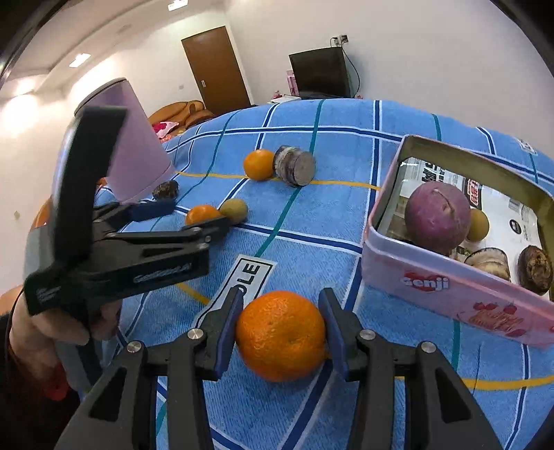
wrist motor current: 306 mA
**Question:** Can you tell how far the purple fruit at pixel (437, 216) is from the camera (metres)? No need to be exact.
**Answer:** 0.10

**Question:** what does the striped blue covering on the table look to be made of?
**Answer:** woven fabric

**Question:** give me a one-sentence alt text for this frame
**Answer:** A black gripper closes around an orange on a blue striped tablecloth, with a pink box of round items to the right.

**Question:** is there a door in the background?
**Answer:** Yes, there's a brown door on the back wall.

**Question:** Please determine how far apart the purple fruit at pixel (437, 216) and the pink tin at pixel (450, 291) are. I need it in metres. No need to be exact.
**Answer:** 0.04

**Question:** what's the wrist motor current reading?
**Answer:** 306 mA

